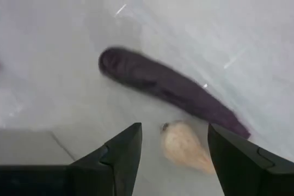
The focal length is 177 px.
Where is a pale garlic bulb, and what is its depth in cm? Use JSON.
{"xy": [184, 147], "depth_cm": 15.3}
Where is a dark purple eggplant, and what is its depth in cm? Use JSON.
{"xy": [170, 89], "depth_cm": 16.4}
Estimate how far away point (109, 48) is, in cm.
17.9
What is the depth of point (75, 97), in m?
0.22
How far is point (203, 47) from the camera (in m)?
0.19
